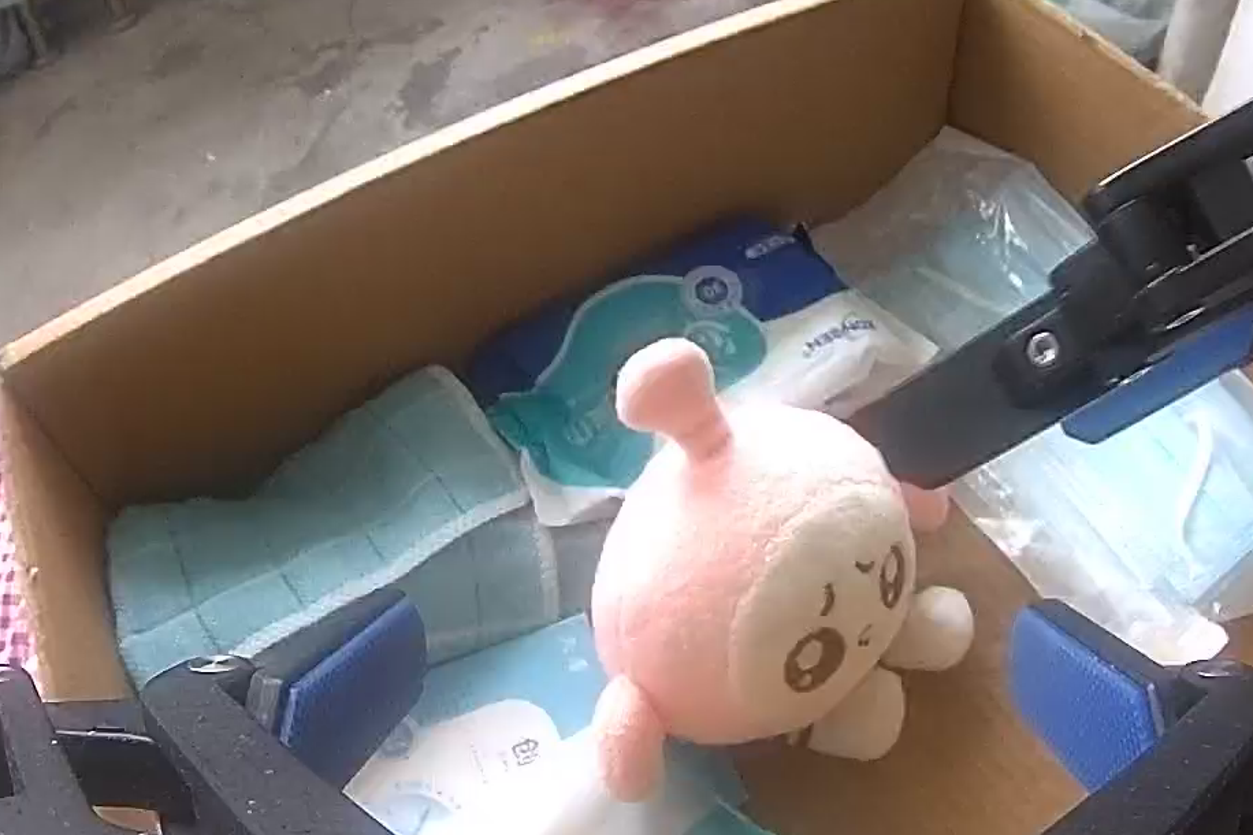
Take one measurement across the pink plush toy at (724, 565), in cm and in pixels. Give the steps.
Real span ≈ 7.8 cm
Edges: (596, 570), (916, 559)
Span in pixels = √((916 − 596)² + (570 − 559)²) = 320 px
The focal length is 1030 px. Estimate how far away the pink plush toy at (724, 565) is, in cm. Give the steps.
Distance from the camera = focal length × real span ÷ span in pixels = 1030 × 7.8 ÷ 320 = 25.1 cm
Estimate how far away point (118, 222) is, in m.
1.085
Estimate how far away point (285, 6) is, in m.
1.355
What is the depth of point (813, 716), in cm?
24.2
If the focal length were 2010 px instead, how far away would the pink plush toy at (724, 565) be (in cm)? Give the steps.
Distance from the camera = focal length × real span ÷ span in pixels = 2010 × 7.8 ÷ 320 = 49.0 cm
